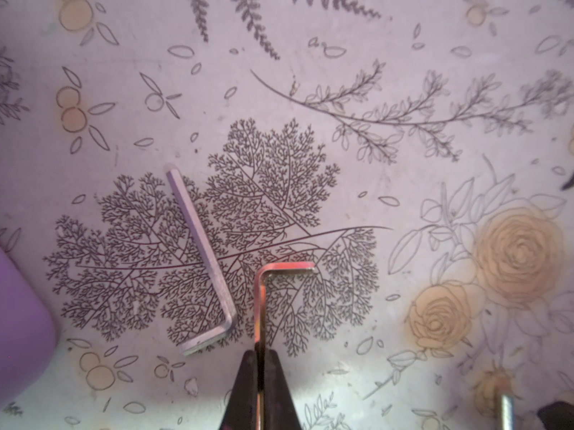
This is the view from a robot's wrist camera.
how far away is the gold hex key near 263,298 from the camera in this shot
(in centimetres) Answer in JSON. Answer: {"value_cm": 9.6}
How far from the camera would you say the floral mat near 412,74 is (centimetres)? Answer in JSON. Answer: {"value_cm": 10.5}
how far is it the gold hex key near 263,298 to the silver hex key near 209,259
(in centimetres) Answer in JSON. Answer: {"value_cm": 2.6}
Looking at this photo, what's the depth of the spot at pixel 96,253 (centimetres)? Answer in JSON. Answer: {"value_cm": 8.7}
What distance is there between the spot at pixel 193,350 and the floral mat near 412,74 (centimetres)? Answer in JSON. Answer: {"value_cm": 13.7}
